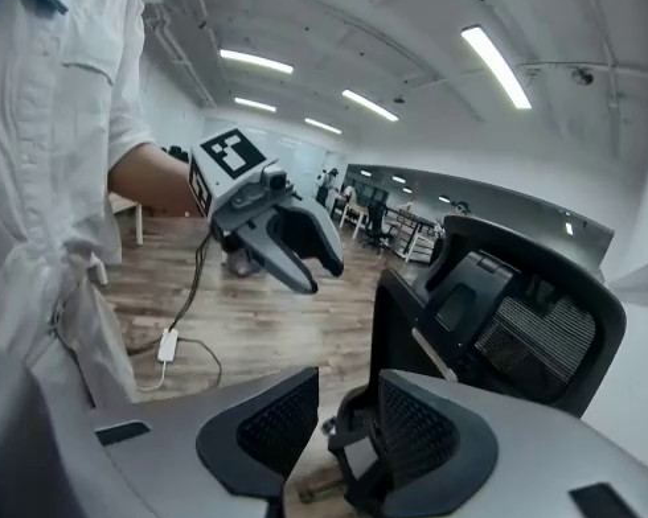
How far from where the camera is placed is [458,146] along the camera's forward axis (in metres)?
3.084

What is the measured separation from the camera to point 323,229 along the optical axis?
0.755 feet

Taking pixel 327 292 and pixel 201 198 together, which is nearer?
pixel 201 198

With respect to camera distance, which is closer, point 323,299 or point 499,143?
point 323,299

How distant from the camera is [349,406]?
56.1cm

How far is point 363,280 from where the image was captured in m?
2.541

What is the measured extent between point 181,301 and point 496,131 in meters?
4.835

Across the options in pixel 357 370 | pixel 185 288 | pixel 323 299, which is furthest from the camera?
pixel 323 299

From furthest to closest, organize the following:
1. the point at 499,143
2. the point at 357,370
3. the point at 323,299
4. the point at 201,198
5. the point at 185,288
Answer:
the point at 499,143, the point at 323,299, the point at 185,288, the point at 357,370, the point at 201,198

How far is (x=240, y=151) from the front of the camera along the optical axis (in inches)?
7.77

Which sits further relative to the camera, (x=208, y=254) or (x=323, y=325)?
(x=208, y=254)

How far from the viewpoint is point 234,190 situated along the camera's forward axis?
197 millimetres

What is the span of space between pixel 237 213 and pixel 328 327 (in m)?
1.483

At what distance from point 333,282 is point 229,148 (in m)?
2.145

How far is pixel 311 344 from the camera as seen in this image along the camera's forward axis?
1341mm

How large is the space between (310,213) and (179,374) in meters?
1.171

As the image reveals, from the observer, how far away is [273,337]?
130.7 cm

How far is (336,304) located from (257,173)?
177.1 cm

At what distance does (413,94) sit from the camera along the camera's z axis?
301.7 cm

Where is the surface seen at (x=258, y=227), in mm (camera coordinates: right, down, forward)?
(-69, -33, 206)

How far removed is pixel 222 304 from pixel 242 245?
1.478m

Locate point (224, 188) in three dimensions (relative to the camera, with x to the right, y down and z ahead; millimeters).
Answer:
(-97, -68, 181)

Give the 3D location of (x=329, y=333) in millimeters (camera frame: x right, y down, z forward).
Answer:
(40, 580, 1488)
